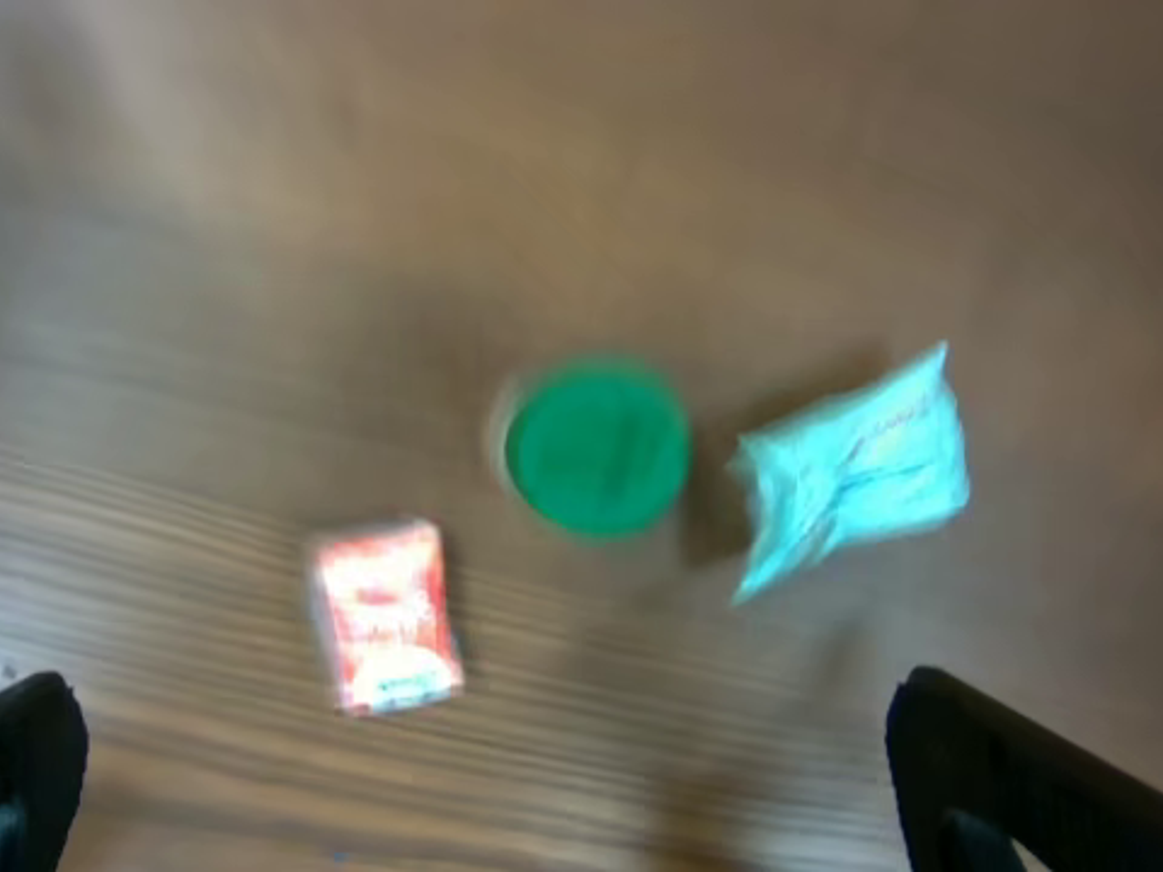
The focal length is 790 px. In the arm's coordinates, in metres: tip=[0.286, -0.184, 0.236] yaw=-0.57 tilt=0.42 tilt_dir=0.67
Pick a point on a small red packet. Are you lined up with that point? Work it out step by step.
Small red packet: at (381, 616)
Spot straight below the gripper: (407, 477)
Offset right in the image ~ -0.011 m
Offset up in the image ~ -0.053 m
Image right, in the arm's axes = (cos(yaw), sin(yaw)) = (cos(-0.57), sin(-0.57)) = (0.842, -0.540)
Image up, in the arm's axes = (-sin(yaw), cos(yaw)) = (0.540, 0.842)
Move = offset right * image right + offset up * image up = -0.011 * (0.842, -0.540) + (-0.053) * (0.540, 0.842) = (-0.038, -0.039) m
New position = tip + move = (0.286, -0.184) + (-0.038, -0.039) = (0.248, -0.223) m
Distance to move = sqrt((-0.038)**2 + (-0.039)**2) = 0.054 m
Lined up (within 0.02 m)? 0.054 >= 0.02, so no
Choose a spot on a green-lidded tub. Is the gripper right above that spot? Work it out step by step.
Green-lidded tub: at (597, 446)
Spot straight below the gripper: (407, 477)
Offset right in the image ~ 0.063 m
Offset up in the image ~ 0.020 m
Image right, in the arm's axes = (cos(yaw), sin(yaw)) = (cos(-0.57), sin(-0.57)) = (0.842, -0.540)
Image up, in the arm's axes = (-sin(yaw), cos(yaw)) = (0.540, 0.842)
Move = offset right * image right + offset up * image up = 0.063 * (0.842, -0.540) + 0.020 * (0.540, 0.842) = (0.064, -0.017) m
New position = tip + move = (0.286, -0.184) + (0.064, -0.017) = (0.350, -0.201) m
Distance to move = sqrt(0.064**2 + (-0.017)**2) = 0.066 m
Lined up (within 0.02 m)? 0.066 >= 0.02, so no
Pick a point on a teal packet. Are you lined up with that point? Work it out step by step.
Teal packet: at (854, 473)
Spot straight below the gripper: (407, 477)
Offset right in the image ~ 0.194 m
Offset up in the image ~ 0.005 m
Image right, in the arm's axes = (cos(yaw), sin(yaw)) = (cos(-0.57), sin(-0.57)) = (0.842, -0.540)
Image up, in the arm's axes = (-sin(yaw), cos(yaw)) = (0.540, 0.842)
Move = offset right * image right + offset up * image up = 0.194 * (0.842, -0.540) + 0.005 * (0.540, 0.842) = (0.166, -0.101) m
New position = tip + move = (0.286, -0.184) + (0.166, -0.101) = (0.452, -0.285) m
Distance to move = sqrt(0.166**2 + (-0.101)**2) = 0.194 m
Lined up (within 0.02 m)? 0.194 >= 0.02, so no
